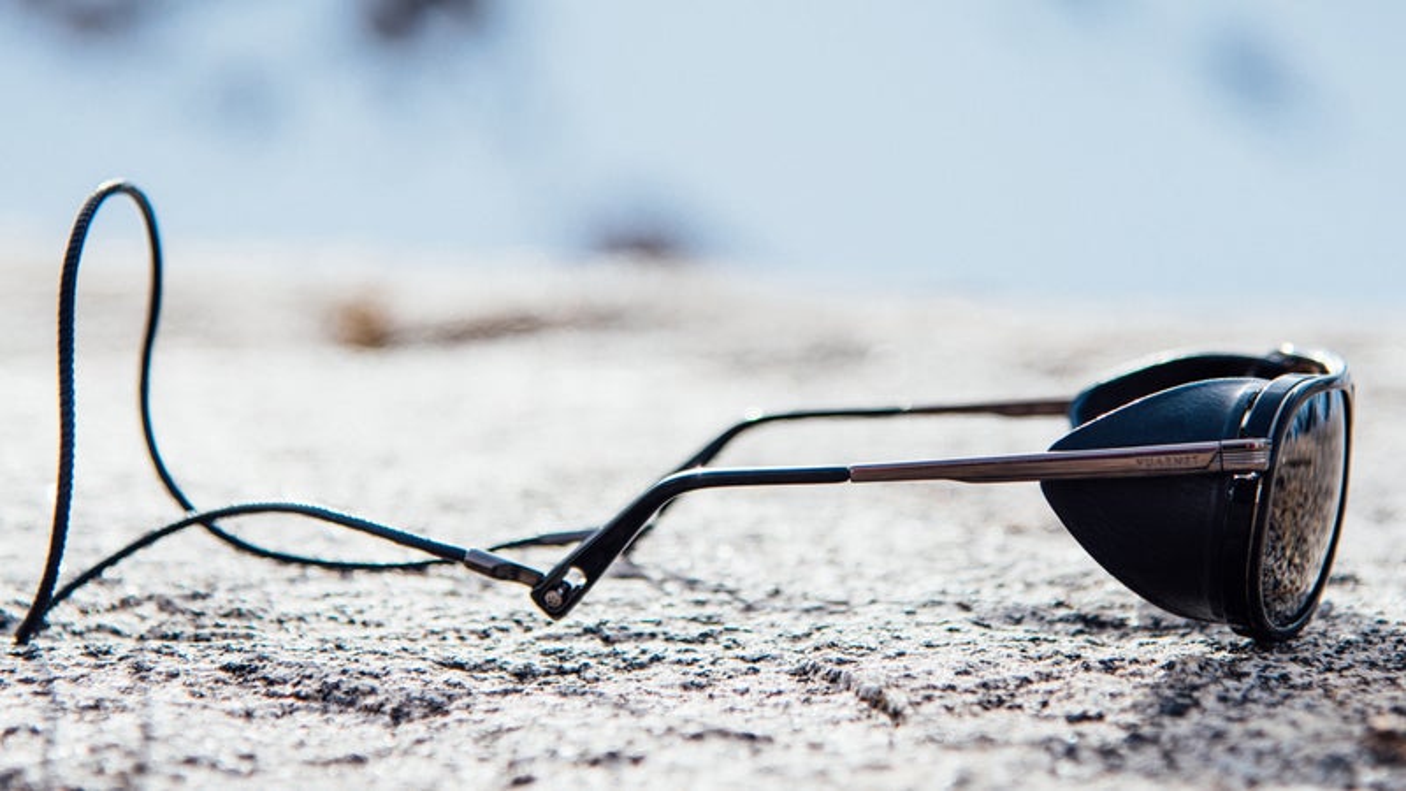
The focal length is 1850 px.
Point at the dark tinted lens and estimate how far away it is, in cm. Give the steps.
Pixel: (1303, 505)
Edges: (1280, 624), (1329, 391)
Size in the image = √((1329 − 1280)² + (624 − 391)²) = 238 px
Physical size ≈ 4.4 cm
Distance from the camera = focal length × physical size ÷ size in the image = 1850 × 4.4 ÷ 238 = 34.2 cm
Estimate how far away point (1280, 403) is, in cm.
32.2
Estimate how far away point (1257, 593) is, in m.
0.321
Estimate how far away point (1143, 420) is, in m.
0.324
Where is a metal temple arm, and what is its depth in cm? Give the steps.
Pixel: (897, 471)
Edges: (533, 587), (1266, 440)
Size in the image = √((1266 − 533)² + (587 − 440)²) = 748 px
Physical size ≈ 12.9 cm
Distance from the camera = focal length × physical size ÷ size in the image = 1850 × 12.9 ÷ 748 = 31.9 cm
